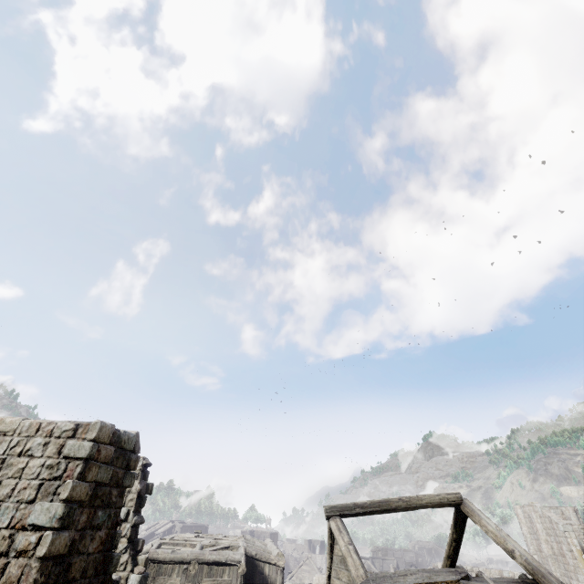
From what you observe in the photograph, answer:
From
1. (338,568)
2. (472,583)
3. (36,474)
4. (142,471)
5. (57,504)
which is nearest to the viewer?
(57,504)

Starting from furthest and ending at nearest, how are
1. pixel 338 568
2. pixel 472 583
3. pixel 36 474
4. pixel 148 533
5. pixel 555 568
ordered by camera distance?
pixel 148 533 > pixel 555 568 > pixel 338 568 > pixel 472 583 > pixel 36 474

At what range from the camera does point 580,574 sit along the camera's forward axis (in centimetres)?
2416

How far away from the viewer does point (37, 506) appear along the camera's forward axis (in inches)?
235

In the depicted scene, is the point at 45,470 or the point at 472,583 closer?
the point at 45,470

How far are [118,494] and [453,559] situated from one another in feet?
40.5

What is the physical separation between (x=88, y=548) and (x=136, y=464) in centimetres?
184

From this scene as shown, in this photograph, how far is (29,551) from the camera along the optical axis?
18.3ft

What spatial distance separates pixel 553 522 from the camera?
2742cm

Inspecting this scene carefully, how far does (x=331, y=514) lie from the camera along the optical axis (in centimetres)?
1045

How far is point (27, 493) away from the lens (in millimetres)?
6203

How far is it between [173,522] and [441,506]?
62914 mm

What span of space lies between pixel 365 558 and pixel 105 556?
60.1m

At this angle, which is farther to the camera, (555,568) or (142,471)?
(555,568)

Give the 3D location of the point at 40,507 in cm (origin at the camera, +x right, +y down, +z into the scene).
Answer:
(-514, 441, 596)

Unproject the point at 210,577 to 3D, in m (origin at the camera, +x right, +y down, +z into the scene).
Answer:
(-3.82, 13.35, 13.67)

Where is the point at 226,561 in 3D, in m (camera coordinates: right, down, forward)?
(-3.14, 12.96, 14.03)

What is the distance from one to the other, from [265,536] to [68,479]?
7603cm

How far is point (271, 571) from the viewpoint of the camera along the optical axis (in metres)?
15.8

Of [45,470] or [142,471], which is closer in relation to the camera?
[45,470]

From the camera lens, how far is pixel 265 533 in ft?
211

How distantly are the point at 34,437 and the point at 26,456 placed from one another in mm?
404

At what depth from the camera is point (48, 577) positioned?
561 centimetres
